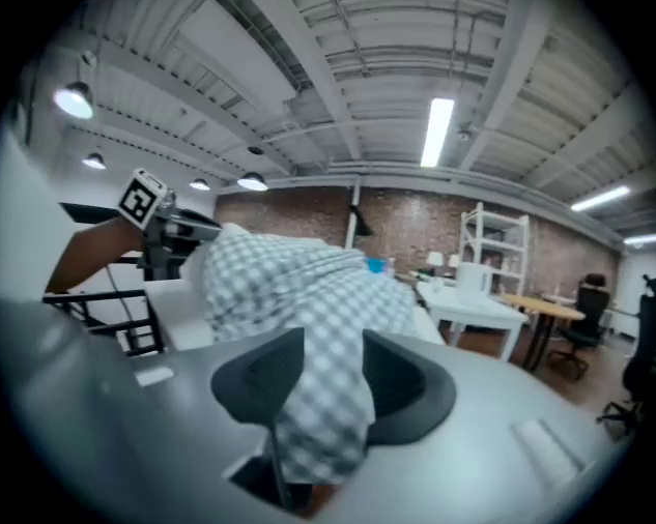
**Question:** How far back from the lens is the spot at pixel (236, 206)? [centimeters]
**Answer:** I'd estimate 474.3 centimeters.

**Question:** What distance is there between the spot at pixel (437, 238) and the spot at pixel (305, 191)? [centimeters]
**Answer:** roughly 312.8 centimeters

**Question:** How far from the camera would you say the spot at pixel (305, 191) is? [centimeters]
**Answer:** 362.6 centimeters.

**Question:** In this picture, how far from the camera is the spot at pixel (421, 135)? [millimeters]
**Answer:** Somewhere near 1793 millimeters.

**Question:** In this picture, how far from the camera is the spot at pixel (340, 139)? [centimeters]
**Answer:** Depth: 236.7 centimeters.

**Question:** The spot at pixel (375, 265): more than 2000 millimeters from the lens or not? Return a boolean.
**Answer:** False

